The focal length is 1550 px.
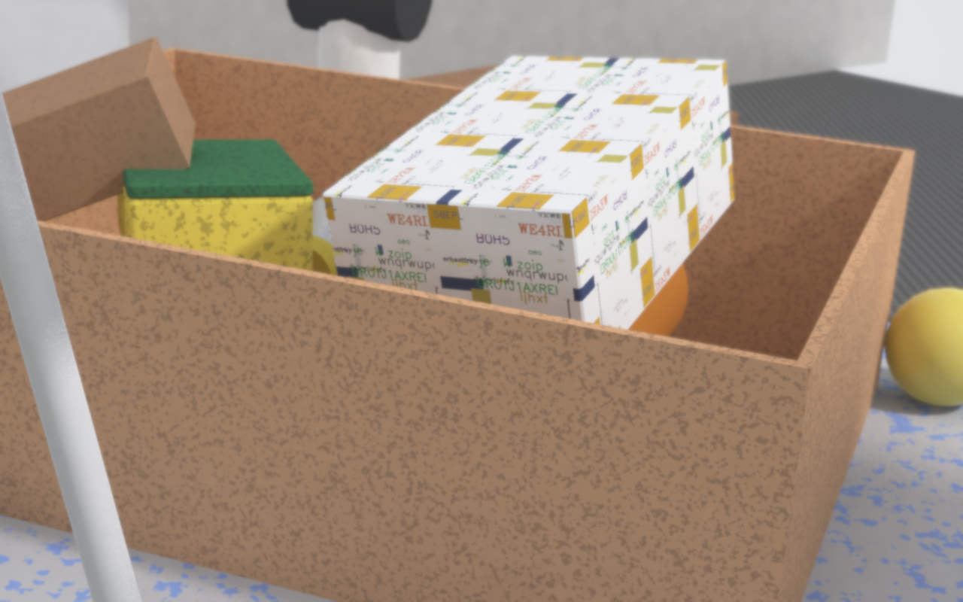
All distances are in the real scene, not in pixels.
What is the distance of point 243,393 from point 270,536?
0.054m

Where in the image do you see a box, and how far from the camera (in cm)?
(546,187), 53.2 cm

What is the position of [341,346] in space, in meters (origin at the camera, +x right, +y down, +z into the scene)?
(-0.047, 0.015, 0.516)

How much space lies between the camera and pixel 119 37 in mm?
1304

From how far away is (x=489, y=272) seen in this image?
0.537 m

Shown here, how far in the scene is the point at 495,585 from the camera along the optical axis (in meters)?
0.523

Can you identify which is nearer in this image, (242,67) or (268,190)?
(268,190)

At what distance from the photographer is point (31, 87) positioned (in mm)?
659

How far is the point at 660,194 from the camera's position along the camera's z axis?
22.91 inches

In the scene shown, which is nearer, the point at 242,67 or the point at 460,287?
the point at 460,287

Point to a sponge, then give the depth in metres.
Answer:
(225, 203), 0.612 metres

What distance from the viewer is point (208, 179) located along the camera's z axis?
0.616 metres

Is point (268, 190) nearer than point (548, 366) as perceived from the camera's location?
No

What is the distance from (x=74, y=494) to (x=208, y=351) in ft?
0.505

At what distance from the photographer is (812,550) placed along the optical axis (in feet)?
1.894

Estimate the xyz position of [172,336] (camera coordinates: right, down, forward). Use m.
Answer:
(-0.108, 0.012, 0.539)

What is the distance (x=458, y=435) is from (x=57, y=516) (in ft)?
0.567

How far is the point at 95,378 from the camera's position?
55.7 cm

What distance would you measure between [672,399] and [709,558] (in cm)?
5.4
